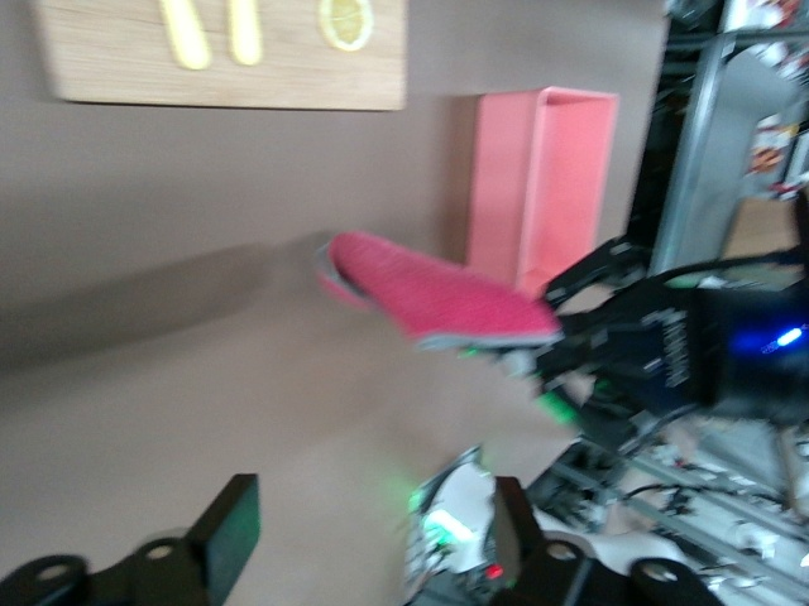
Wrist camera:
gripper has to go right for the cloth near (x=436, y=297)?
Yes.
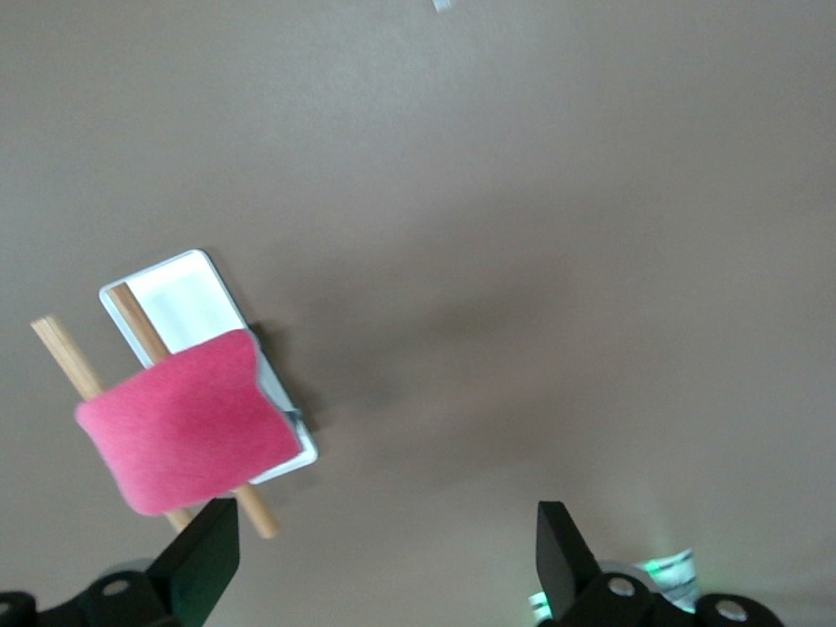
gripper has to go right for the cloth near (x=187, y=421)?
No.
